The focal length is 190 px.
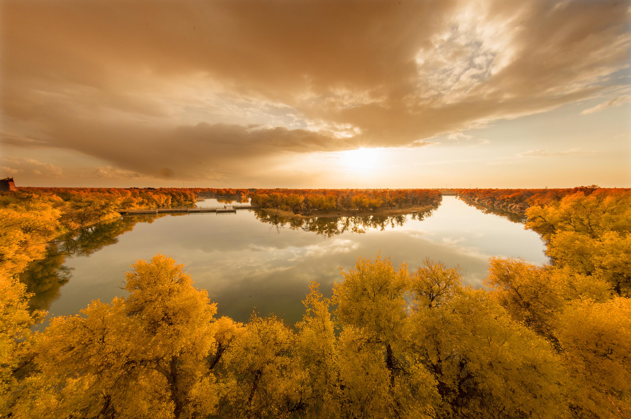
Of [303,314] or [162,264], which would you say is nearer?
[162,264]

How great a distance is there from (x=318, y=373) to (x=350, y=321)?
5220 millimetres

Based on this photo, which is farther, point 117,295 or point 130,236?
point 130,236

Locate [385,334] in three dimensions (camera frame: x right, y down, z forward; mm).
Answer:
(6581, 11712, 17719)

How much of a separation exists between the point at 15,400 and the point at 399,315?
97.6 feet

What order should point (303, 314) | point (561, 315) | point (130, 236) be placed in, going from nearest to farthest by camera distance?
point (561, 315), point (303, 314), point (130, 236)

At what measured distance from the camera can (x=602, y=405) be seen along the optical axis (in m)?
12.9

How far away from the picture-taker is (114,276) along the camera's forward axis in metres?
38.1

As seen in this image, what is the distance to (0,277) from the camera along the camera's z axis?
2192 cm

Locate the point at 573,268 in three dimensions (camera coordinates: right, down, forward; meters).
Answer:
(35.37, 8.16, 25.94)

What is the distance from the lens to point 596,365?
13727mm

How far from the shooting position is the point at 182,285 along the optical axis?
17469 mm

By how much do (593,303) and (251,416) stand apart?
3300 cm

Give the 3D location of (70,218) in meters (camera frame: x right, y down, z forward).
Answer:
(-86.16, 3.29, 66.38)

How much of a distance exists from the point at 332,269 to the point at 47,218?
57.2 meters

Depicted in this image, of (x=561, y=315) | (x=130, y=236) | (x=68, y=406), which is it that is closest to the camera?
(x=68, y=406)

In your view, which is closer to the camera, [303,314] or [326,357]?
[326,357]

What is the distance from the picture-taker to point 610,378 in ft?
42.6

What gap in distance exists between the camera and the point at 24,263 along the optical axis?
29781 mm

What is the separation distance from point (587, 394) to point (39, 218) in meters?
75.2

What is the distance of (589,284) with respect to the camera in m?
20.4

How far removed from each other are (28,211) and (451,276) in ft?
243

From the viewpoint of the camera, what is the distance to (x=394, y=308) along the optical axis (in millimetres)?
18844
